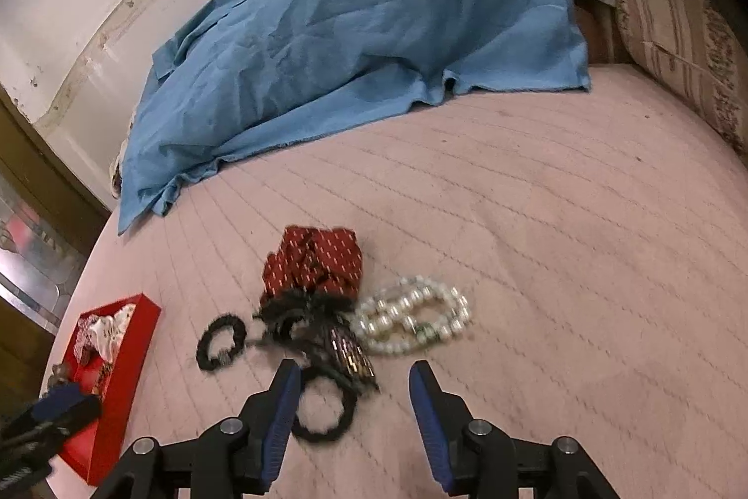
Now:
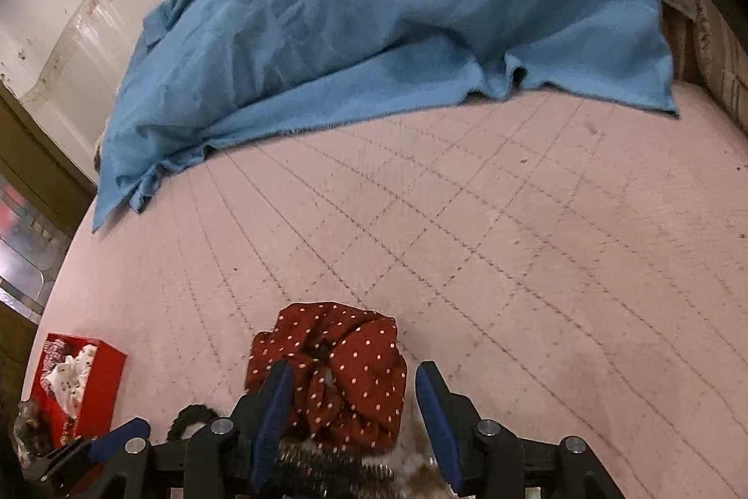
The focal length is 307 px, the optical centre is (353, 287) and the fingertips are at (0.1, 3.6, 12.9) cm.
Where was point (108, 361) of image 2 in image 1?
[146, 311]
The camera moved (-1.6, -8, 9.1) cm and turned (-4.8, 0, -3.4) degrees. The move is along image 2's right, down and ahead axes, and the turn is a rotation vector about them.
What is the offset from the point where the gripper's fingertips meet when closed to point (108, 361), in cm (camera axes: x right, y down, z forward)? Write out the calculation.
In image 1: (146, 311)
Lens distortion: too large to triangulate
Depth ≈ 21.1 cm
Right of the camera ≈ -22.8 cm
Down from the camera ≈ 6.9 cm
From the fingertips = (right, down, depth) - fingertips = (-22.8, 6.9, 21.1) - (0.1, 3.6, 12.9) = (-22.9, 3.3, 8.2) cm
Is that point where the fingertips would close? no
